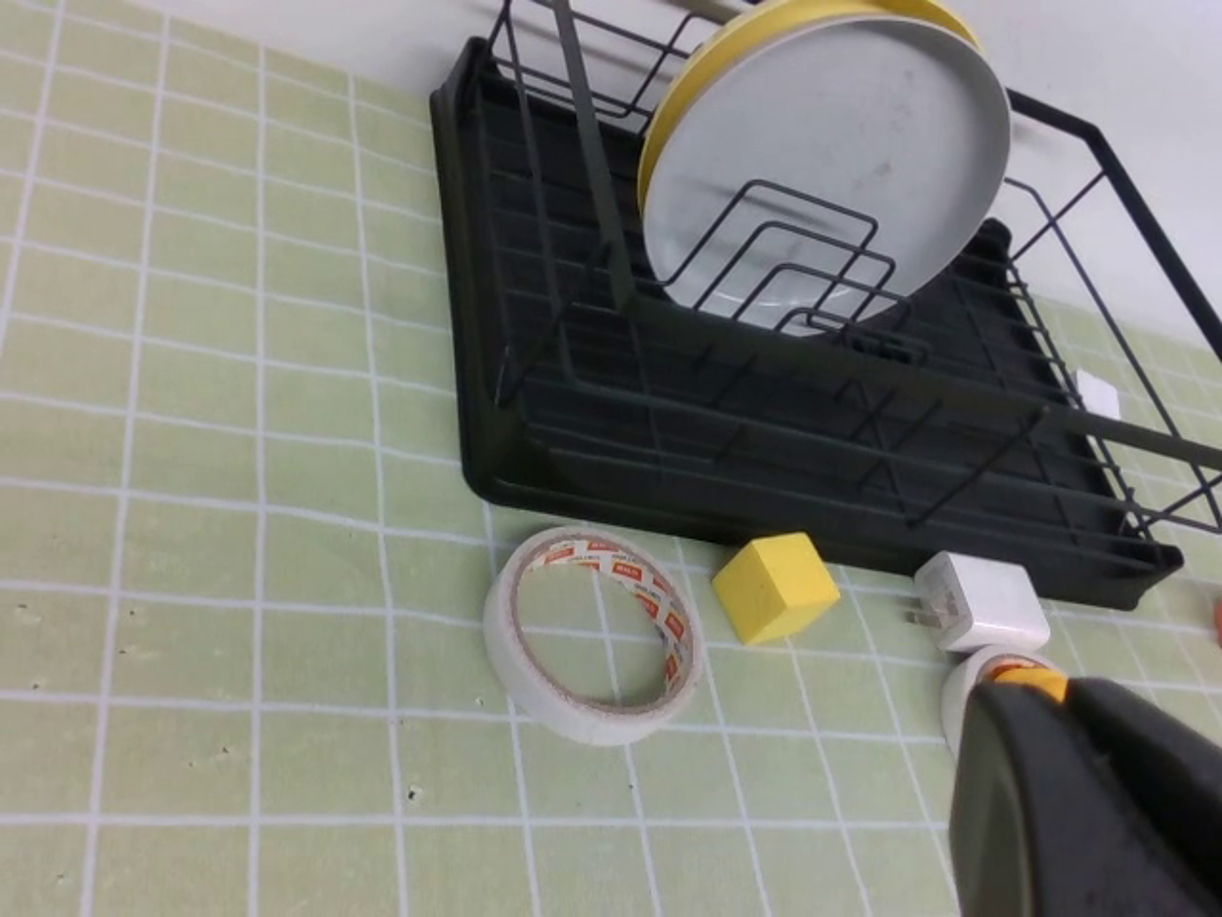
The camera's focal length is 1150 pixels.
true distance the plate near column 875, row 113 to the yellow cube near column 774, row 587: 25.8 centimeters
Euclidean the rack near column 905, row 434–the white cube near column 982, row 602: 11.4 centimeters
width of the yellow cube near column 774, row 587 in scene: 4.9 centimeters
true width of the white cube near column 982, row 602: 6.1 centimeters
